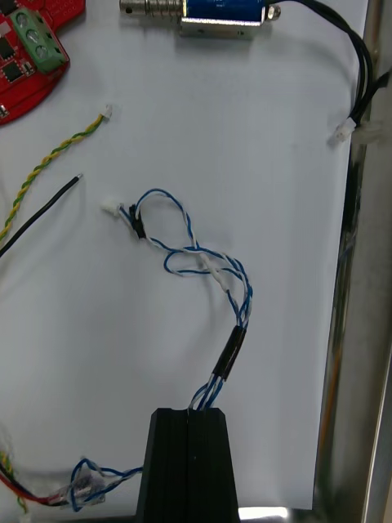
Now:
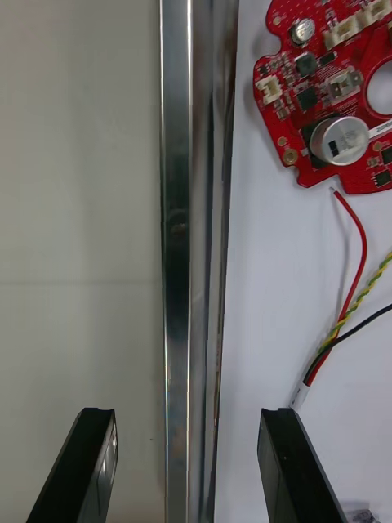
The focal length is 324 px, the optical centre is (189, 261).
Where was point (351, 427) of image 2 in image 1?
[44, 390]
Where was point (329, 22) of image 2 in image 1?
out of view
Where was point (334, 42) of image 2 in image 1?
out of view
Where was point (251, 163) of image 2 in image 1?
out of view
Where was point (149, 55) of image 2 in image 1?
out of view
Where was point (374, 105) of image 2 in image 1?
out of view
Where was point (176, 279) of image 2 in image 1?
out of view
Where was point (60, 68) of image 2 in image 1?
out of view
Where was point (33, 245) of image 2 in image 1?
out of view
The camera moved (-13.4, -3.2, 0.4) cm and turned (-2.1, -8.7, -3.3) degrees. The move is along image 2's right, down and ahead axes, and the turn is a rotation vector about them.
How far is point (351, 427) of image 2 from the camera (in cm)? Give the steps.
Same point in image 1: (44, 390)
Lens distortion: small
With the camera's turn undone = (44, 390) rotated by (2.1, 8.7, 3.3) degrees = (95, 363)
Disparity in x = 95 - 351 = -256 px
Pixels from centre = 95 - 189 = -94 px
Depth = (focal length × move right - pixels from centre × move ahead) / disparity = (324 × (-13.4) - (-94) × 0.4) / (-256) = (-4341.6 - (-37.6)) / (-256) = -4304 / (-256) = 16.8 cm
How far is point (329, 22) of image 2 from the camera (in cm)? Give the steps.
Same point in image 1: out of view, so can't triangulate
Depth by eye ≈ 10.7 cm
